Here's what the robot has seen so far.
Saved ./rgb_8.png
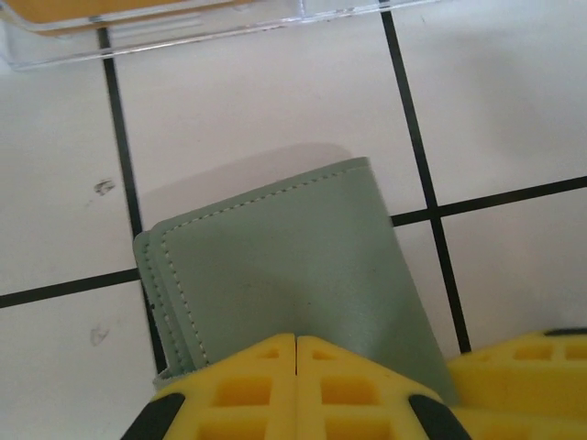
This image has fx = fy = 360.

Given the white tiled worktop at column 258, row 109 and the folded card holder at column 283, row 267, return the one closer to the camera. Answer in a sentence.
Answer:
It's the folded card holder.
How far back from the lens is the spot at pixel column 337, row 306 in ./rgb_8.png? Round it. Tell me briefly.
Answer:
Depth: 10 cm.
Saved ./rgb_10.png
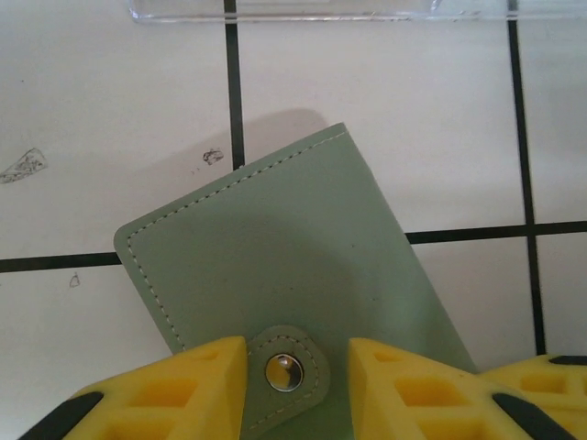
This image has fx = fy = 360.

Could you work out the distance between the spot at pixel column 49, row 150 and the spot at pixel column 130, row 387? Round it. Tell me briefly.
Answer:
Roughly 8 cm.
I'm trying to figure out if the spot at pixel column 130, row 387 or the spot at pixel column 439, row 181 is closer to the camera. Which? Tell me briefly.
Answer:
The spot at pixel column 130, row 387.
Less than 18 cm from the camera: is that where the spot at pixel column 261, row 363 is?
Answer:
yes
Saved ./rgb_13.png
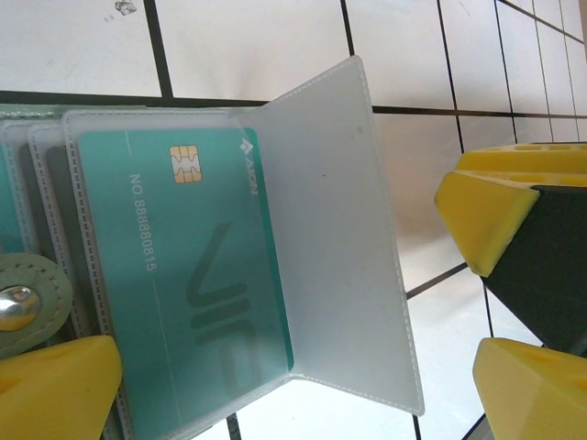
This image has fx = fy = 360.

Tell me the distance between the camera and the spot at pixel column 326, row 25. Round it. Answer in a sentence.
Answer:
I'd estimate 17 cm.
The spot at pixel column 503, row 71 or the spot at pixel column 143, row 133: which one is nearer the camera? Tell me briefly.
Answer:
The spot at pixel column 143, row 133.
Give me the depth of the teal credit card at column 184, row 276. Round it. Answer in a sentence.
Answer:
It's roughly 11 cm from the lens.
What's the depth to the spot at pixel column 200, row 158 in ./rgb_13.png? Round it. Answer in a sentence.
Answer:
That's 12 cm.
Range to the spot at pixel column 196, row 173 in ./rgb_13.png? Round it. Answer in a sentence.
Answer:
I'd estimate 11 cm.
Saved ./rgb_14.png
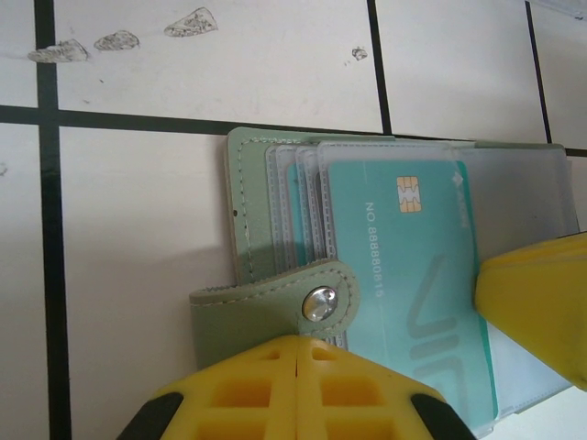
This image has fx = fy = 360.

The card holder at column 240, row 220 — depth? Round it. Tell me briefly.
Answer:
Maybe 10 cm.
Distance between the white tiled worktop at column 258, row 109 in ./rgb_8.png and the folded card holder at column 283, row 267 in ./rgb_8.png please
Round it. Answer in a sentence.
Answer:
It's about 6 cm.
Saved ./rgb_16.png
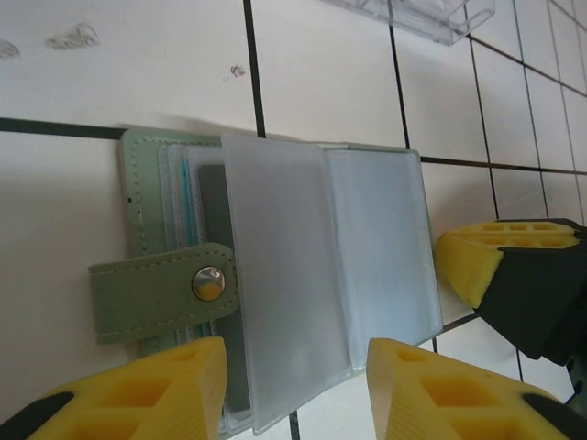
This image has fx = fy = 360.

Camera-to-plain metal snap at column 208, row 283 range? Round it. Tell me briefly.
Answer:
Looks like 11 cm.
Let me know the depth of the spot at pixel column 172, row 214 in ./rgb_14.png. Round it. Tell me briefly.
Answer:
Maybe 9 cm.
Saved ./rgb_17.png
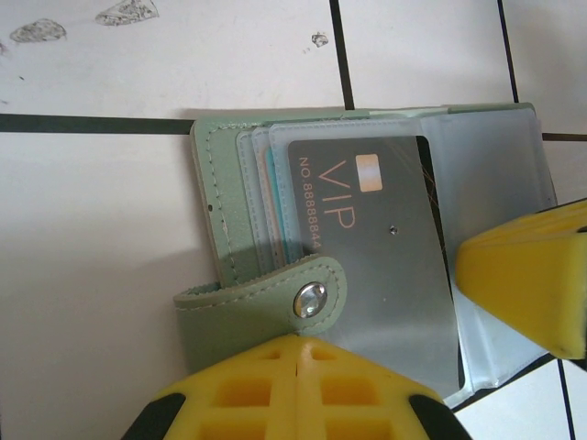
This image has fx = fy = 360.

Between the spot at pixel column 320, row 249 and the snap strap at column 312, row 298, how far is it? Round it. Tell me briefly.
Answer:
Somewhere around 2 cm.
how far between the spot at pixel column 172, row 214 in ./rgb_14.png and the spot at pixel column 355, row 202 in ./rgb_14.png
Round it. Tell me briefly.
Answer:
Roughly 5 cm.
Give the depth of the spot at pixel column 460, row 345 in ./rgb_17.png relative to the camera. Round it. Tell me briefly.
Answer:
Close to 12 cm.
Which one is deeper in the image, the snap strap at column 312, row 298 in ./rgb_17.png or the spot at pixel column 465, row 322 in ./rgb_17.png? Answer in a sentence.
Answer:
The farther one is the spot at pixel column 465, row 322 in ./rgb_17.png.
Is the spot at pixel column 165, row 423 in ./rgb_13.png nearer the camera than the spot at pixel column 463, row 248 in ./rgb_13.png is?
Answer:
yes
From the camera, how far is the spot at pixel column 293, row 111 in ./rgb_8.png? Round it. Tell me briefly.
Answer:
Somewhere near 13 cm.
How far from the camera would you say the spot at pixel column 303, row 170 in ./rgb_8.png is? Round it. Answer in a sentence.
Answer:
That's 12 cm.
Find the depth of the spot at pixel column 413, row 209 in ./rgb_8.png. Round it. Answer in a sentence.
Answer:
It's roughly 13 cm from the lens.
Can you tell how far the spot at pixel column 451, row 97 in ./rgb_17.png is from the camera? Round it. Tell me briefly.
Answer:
About 15 cm from the camera.
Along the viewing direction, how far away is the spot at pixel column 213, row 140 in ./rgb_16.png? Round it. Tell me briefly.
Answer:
Depth: 13 cm.
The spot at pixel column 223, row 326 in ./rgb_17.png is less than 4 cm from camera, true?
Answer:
no
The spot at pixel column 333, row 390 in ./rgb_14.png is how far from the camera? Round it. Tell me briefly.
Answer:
About 7 cm from the camera.
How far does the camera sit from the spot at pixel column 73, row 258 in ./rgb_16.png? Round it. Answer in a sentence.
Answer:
The camera is 10 cm from the spot at pixel column 73, row 258 in ./rgb_16.png.
